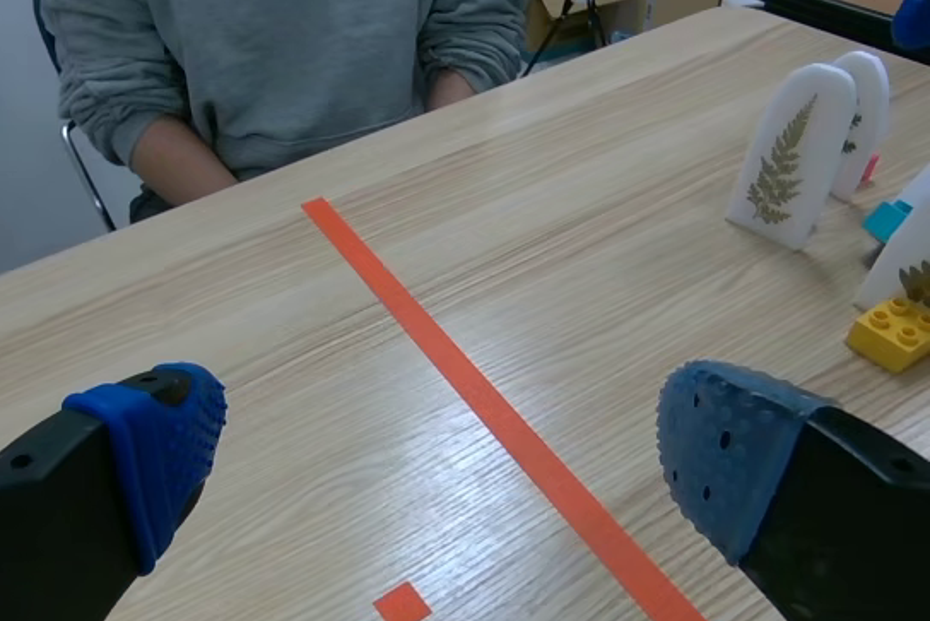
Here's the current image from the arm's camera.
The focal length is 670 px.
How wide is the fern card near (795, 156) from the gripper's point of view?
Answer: 0.052 meters wide.
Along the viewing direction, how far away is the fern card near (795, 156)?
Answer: Roughly 0.418 meters from the viewpoint.
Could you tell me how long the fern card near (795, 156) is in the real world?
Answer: I'd guess 0.111 meters.
